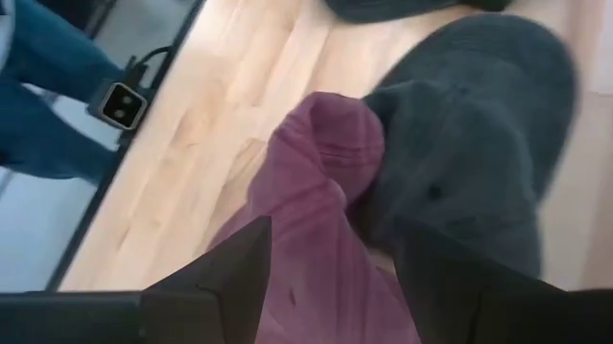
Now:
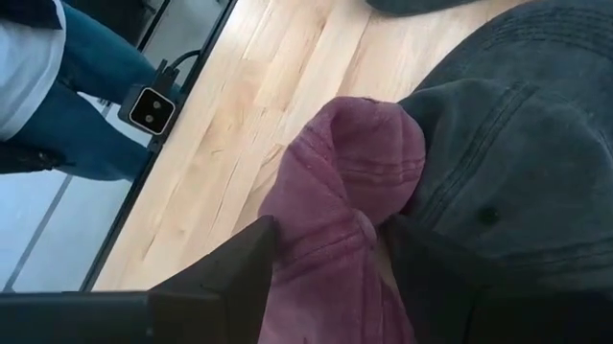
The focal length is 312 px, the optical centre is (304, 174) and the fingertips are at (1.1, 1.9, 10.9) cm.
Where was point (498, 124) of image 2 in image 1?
[441, 117]
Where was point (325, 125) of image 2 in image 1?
[305, 113]
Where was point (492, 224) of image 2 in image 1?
[439, 199]
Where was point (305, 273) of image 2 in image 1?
[293, 228]
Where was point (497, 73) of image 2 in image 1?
[439, 76]
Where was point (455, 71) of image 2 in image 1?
[405, 73]
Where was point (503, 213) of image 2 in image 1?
[447, 190]
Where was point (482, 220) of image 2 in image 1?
[430, 195]
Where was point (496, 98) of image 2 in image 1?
[439, 96]
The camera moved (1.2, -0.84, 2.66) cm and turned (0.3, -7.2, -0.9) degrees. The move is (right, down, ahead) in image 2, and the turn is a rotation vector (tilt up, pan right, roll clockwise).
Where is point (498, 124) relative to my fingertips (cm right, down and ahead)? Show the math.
In image 1: (441, 117)
Lens distortion: small
Without the rotation = (441, 117) rotated by (-0.3, 7.2, 0.9) degrees = (492, 118)
Disparity in x = 492 - 498 = -6 px, too small to triangulate
Depth: about 16.3 cm
Right of the camera: about 10.3 cm
Down from the camera: about -2.7 cm
From the fingertips = (right, down, depth) - fingertips = (10.3, -2.7, 16.3) - (1.1, 1.9, 10.9) = (9.2, -4.6, 5.4) cm
Between the fingers? no
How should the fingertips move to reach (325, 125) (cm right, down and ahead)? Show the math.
In image 1: (305, 113)
Lens distortion: small
Without the rotation = (305, 113) rotated by (-0.3, 7.2, 0.9) degrees = (345, 115)
Disparity in x = 345 - 325 = 20 px
Pixels from centre = 345 - 304 = 41 px
Depth = (focal length * move right - pixels from centre * move ahead) / disparity = (312 * 1.2 - 41 * 2.66) / 20 = (374.4 - 109.06) / 20 = 265.34 / 20 = 13.3 cm
Right of the camera = (x - centre x) * depth / focal length = (325 - 304) * 13.3 / 312 = 0.9 cm
Down from the camera = (y - centre y) * depth / focal length = (125 - 174) * 13.3 / 312 = -2.1 cm
From the fingertips = (right, down, depth) - fingertips = (0.9, -2.1, 13.3) - (1.1, 1.9, 10.9) = (-0.2, -4.0, 2.4) cm
Between the fingers? no
